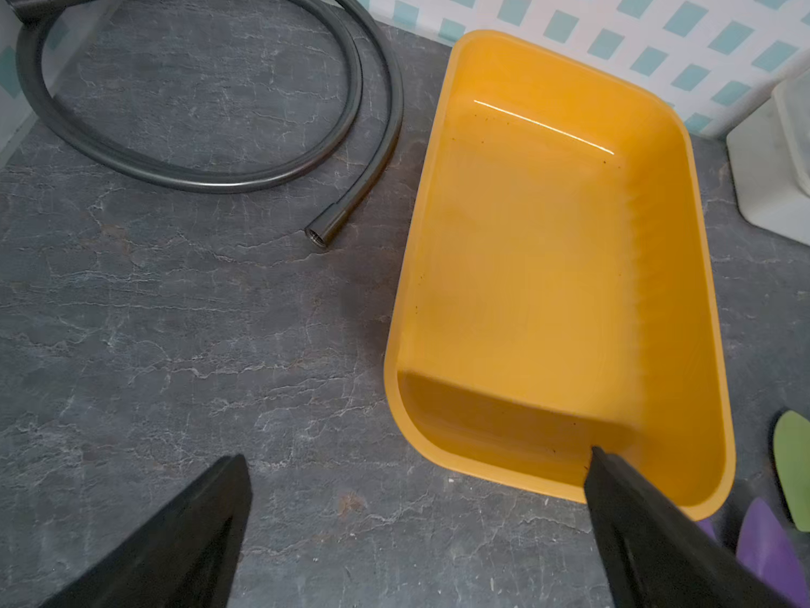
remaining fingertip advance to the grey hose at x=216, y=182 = 22.2 cm.
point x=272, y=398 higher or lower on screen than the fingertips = Higher.
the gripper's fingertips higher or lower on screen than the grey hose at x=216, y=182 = Lower.
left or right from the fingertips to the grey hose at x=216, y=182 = Left.
